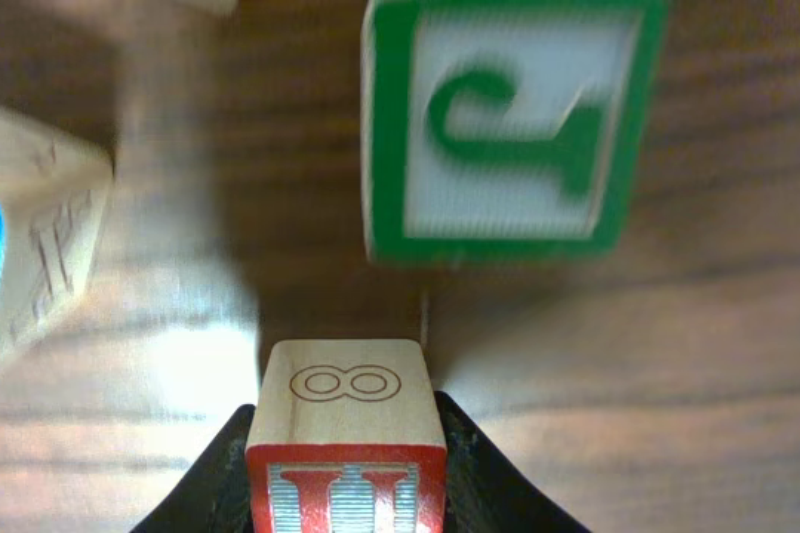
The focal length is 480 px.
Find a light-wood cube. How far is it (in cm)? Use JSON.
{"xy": [347, 452], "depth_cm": 7.3}
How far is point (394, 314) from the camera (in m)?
0.095
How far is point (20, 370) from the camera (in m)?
0.103
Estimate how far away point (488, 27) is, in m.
0.048
